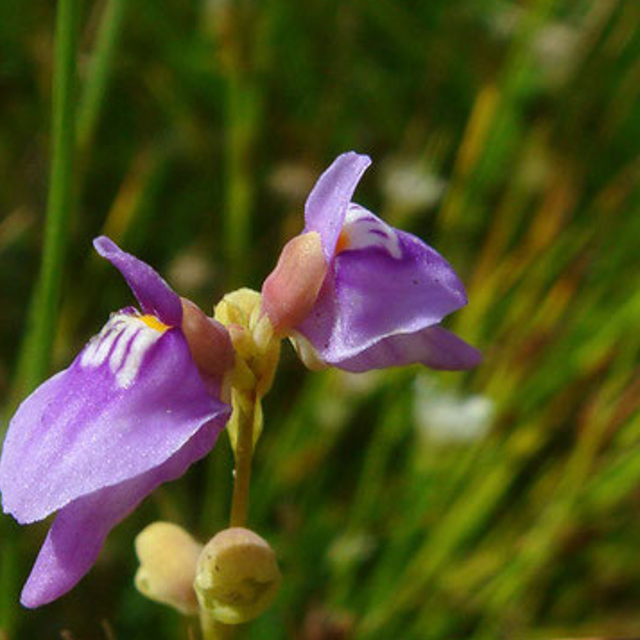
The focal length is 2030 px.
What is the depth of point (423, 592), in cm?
12.0
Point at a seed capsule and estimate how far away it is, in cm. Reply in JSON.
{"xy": [237, 576], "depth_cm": 6.8}
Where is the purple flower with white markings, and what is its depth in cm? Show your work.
Position in the image: (113, 423)
Endpoints: (24, 603), (189, 302)
Span in the image = √((189 − 24)² + (603 − 302)²) = 343 px
Real span ≈ 1.1 cm
Depth = focal length × real span ÷ span in the image = 2030 × 1.1 ÷ 343 = 6.5 cm
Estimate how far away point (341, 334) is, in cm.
6.7
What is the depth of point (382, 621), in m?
0.12
